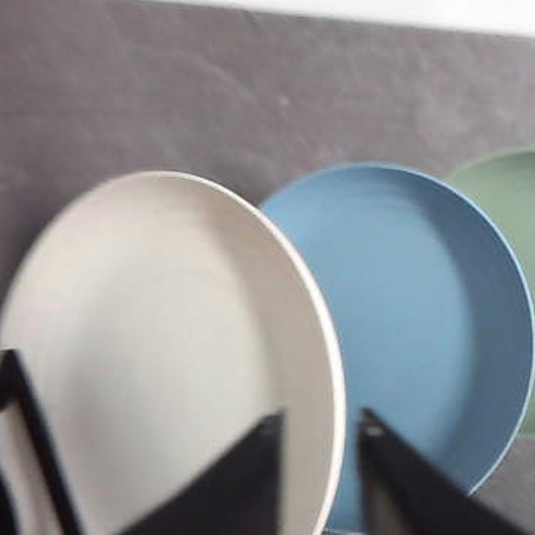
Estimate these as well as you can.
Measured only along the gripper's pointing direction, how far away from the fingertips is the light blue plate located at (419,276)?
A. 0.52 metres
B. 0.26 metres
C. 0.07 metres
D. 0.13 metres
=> B. 0.26 metres
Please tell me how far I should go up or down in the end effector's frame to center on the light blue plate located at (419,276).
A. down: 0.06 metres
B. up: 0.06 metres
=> A. down: 0.06 metres
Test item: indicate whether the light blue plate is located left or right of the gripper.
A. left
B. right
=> B. right
